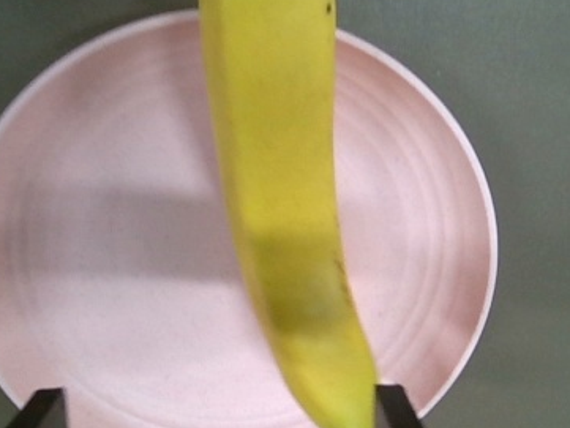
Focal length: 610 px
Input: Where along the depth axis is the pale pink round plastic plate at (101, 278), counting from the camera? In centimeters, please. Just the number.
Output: 23.5
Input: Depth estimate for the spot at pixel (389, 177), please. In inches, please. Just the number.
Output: 8.9
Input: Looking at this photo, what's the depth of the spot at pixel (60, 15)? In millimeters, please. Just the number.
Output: 207
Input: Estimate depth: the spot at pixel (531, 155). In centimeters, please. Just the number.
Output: 24.1
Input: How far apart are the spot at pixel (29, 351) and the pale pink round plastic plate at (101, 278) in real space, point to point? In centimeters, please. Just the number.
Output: 4.1
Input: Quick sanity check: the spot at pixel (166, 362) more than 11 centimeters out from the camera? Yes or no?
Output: Yes.
